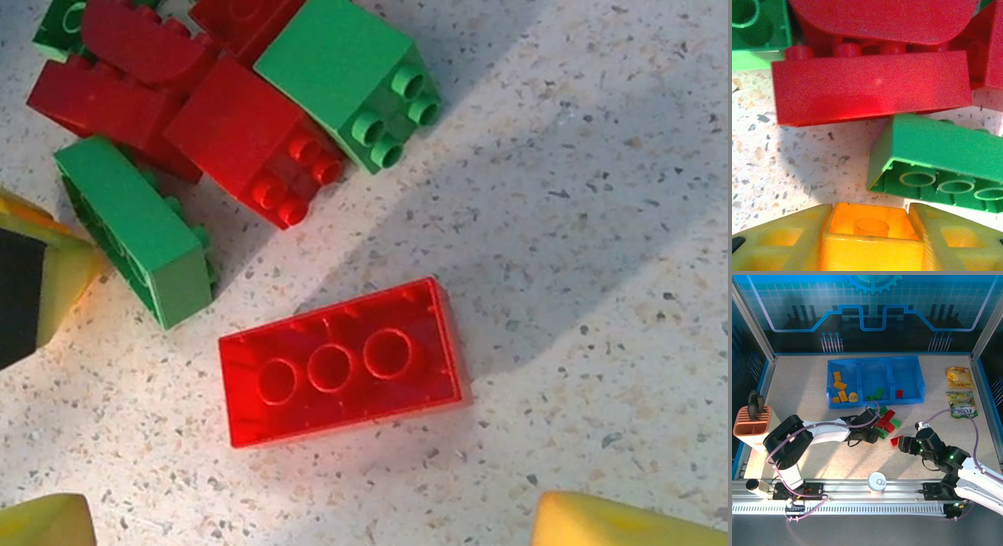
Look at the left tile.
Query: What's the lateral misalignment of the lone upturned red lego at x=339, y=363 relative to the jaws?
Result: 8 millimetres right
Query: Tell me whether the jaws would still fall short of the lone upturned red lego at x=339, y=363 once pushed 200 millimetres along their axis.
(A) Yes
(B) No
Result: B
